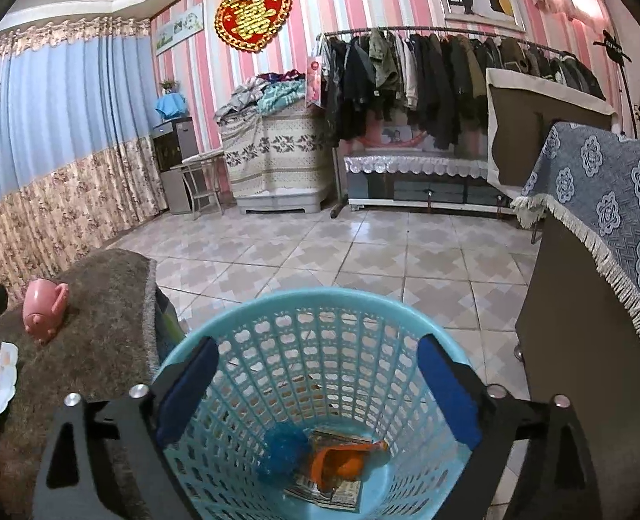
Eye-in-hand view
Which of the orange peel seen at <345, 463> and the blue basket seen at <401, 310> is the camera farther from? the orange peel
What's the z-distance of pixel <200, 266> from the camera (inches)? 57.4 inches
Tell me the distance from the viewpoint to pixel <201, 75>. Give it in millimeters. 2063 millimeters
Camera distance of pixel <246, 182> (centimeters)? 199.8 centimeters
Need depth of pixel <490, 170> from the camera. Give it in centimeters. 127.7 centimeters
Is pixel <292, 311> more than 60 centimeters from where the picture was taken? no
